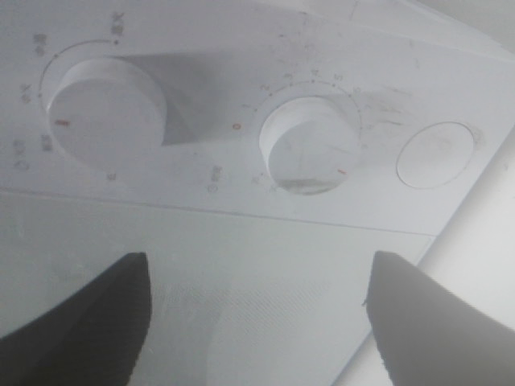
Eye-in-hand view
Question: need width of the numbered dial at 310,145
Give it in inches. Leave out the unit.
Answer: 1.4

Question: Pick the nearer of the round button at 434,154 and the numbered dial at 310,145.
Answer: numbered dial

